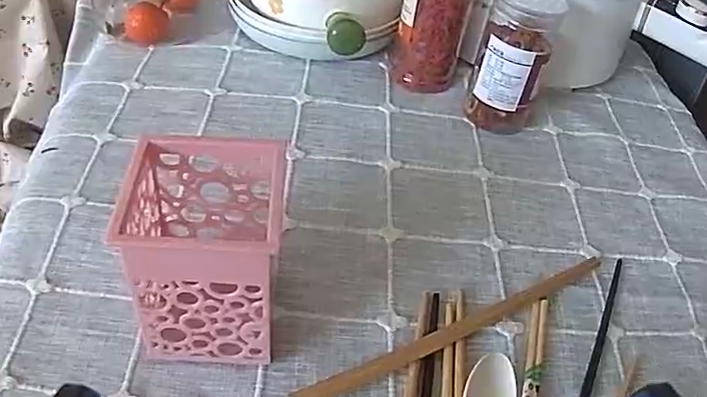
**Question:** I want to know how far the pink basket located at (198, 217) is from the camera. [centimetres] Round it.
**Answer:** 34 centimetres

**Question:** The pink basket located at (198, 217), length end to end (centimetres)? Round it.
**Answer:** 12 centimetres

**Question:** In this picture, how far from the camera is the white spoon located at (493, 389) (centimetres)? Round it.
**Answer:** 33 centimetres

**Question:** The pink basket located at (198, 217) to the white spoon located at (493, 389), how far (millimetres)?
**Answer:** 190 millimetres

